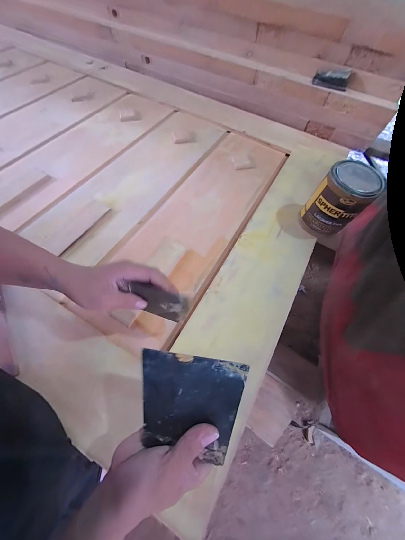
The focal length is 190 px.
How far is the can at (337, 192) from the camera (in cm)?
44.0
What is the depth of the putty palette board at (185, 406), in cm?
20.5
